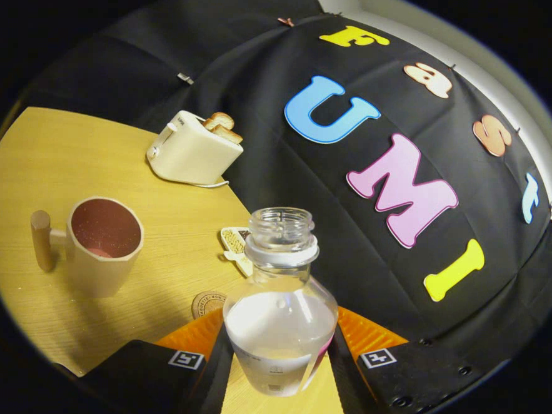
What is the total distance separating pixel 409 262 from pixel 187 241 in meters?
0.675

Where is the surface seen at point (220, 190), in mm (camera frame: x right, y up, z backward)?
(-179, 64, -651)

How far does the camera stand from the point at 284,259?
84 mm

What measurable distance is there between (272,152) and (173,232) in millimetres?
501

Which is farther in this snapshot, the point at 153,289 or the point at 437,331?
the point at 437,331

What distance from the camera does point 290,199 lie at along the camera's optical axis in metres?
0.694

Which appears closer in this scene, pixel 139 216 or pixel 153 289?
pixel 153 289

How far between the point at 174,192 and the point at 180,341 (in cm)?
42.8

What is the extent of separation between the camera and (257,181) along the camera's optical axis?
0.730 metres

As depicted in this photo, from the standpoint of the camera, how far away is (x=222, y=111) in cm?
78.8

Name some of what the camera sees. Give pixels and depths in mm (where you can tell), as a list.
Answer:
- bottle (280, 313): 85 mm
- wooden counter (65, 157)
- black cloth wall (366, 251): 616 mm

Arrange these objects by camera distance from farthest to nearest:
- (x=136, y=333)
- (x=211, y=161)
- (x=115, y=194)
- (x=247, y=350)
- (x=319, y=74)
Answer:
(x=319, y=74)
(x=211, y=161)
(x=115, y=194)
(x=136, y=333)
(x=247, y=350)

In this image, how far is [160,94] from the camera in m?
0.762

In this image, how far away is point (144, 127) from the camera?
2.793 ft

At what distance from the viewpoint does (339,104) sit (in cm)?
65.2

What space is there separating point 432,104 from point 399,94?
0.157 metres

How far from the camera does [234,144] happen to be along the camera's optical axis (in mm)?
498

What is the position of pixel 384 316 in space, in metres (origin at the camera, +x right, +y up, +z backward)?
(0.403, -0.462, -0.580)
